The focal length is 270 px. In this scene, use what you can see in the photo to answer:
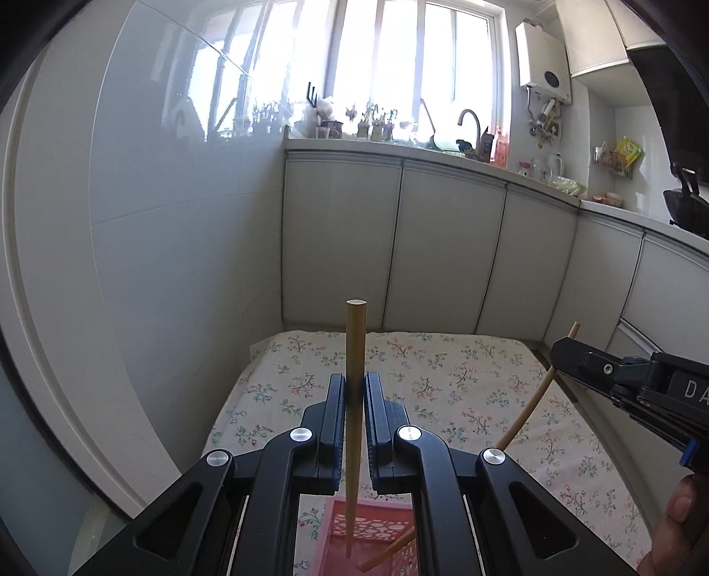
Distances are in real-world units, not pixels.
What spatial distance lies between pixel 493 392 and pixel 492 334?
0.745m

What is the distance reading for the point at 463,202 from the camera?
2.829 feet

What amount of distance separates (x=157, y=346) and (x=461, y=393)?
50.0 cm

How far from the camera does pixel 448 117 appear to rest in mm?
1044

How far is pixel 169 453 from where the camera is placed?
32.8cm

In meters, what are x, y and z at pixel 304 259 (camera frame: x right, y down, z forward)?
(-0.189, -0.190, 0.974)

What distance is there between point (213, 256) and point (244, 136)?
295 millimetres

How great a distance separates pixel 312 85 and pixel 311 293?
0.962 m

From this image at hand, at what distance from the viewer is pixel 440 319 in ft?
3.481

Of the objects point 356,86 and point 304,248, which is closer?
point 304,248

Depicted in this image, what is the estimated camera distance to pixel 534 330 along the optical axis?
3.553ft

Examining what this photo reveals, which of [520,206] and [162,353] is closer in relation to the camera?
[162,353]

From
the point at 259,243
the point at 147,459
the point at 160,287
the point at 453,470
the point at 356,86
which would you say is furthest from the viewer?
the point at 356,86

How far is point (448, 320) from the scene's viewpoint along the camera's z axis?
1.065 m

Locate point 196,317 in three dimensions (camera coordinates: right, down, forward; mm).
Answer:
(-293, 11, 444)

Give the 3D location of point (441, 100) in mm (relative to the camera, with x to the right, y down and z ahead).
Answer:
(509, -1256, 1207)

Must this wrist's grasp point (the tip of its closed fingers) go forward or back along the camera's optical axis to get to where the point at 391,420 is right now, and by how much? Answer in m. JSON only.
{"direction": "back", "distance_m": 0.044}

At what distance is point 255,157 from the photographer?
0.590m

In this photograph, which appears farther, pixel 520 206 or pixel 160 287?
pixel 520 206

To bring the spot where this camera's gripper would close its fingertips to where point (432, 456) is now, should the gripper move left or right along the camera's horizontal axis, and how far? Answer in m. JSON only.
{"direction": "right", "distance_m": 0.022}

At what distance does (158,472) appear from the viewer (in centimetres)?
15.8

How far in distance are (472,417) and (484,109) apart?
1.752m

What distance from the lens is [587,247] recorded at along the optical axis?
80.2 cm

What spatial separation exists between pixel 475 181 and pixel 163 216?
933 millimetres

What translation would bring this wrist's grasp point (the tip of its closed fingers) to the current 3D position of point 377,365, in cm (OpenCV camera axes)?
(4.0, 6.4, 36.1)

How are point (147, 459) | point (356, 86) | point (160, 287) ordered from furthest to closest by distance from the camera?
1. point (356, 86)
2. point (160, 287)
3. point (147, 459)

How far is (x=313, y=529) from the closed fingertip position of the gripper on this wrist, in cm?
21.2
